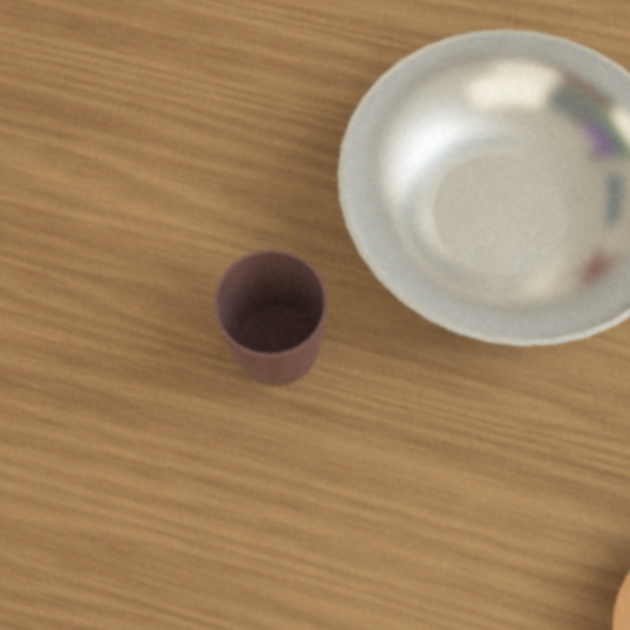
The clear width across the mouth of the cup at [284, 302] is 5.4 centimeters.
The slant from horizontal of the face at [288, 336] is 0 degrees.
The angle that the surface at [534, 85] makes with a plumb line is 42 degrees.
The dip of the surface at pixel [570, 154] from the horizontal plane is 29 degrees.
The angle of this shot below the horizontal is 71 degrees.
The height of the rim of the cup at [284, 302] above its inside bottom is 6.9 centimeters.
